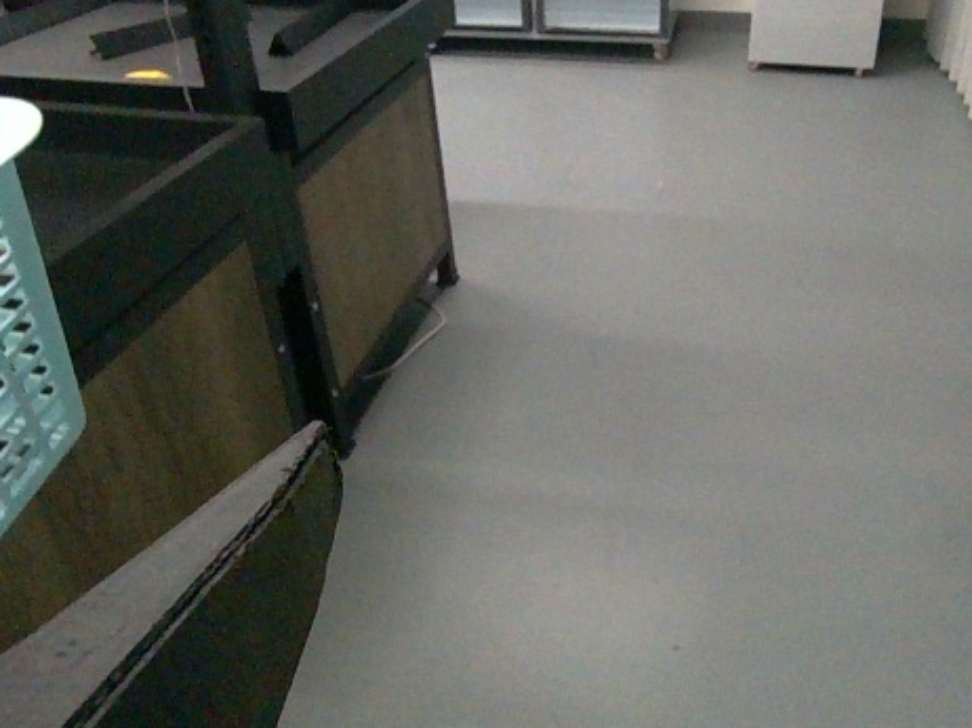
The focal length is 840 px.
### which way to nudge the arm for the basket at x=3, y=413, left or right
left

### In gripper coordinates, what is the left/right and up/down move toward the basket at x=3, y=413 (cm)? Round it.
26 centimeters to the left, then 17 centimeters down

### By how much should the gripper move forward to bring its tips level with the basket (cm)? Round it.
20 centimeters

